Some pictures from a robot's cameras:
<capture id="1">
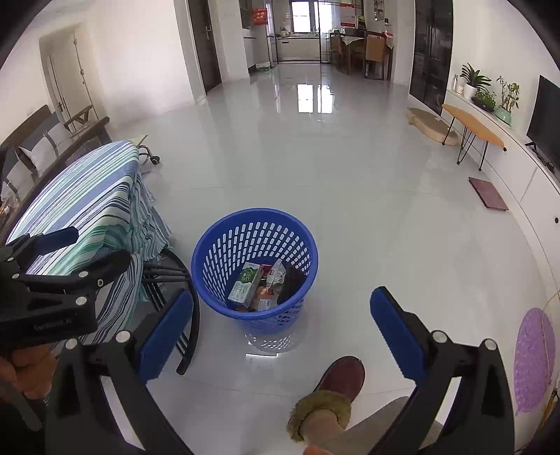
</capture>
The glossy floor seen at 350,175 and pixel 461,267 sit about 66.7 cm from each other.
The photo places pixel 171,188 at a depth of 103.4 cm.
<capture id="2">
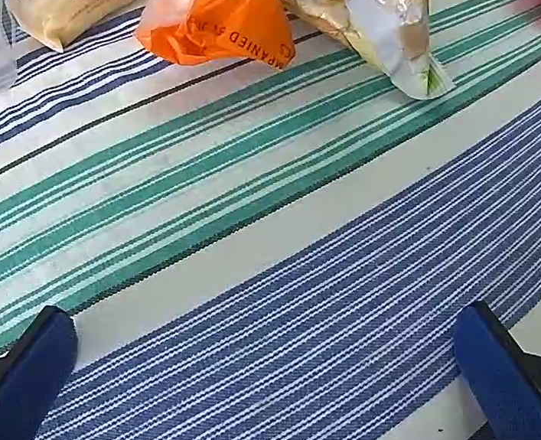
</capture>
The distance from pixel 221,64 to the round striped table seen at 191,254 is 7.9 cm.
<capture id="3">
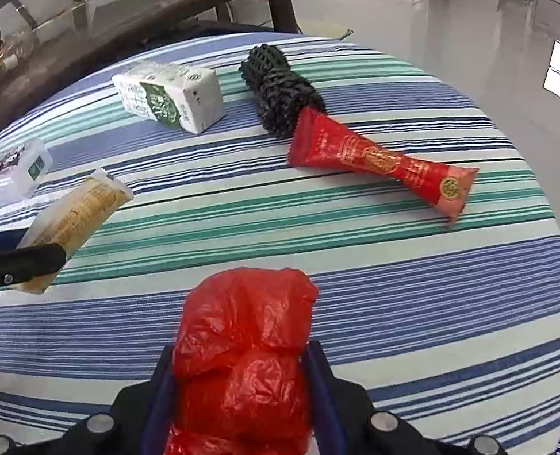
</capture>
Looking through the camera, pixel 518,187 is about 22.6 cm away.
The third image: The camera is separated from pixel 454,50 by 149.3 cm.
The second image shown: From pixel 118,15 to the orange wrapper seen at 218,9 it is 8.2 cm.
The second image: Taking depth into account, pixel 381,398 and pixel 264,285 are 4.2 cm apart.
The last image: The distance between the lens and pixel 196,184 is 25.2 cm.
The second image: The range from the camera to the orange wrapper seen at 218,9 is 12.7 cm.
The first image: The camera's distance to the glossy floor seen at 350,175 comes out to 99.1 cm.
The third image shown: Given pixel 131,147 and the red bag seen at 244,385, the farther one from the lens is pixel 131,147.
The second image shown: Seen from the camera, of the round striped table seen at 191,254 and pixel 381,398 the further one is the round striped table seen at 191,254.
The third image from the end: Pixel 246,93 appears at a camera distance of 220.8 cm.
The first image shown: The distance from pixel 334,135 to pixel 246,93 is 159.4 cm.
